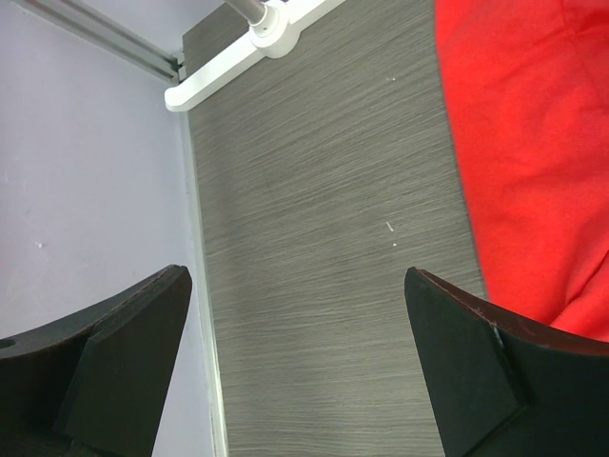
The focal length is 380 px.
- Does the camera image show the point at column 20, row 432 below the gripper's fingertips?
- Yes.
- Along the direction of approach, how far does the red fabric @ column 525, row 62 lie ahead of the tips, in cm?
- About 21.0 cm, forward only.
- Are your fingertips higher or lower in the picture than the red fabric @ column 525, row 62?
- The fingertips are lower in the picture.
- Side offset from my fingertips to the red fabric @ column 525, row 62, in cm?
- 18.2 cm right.
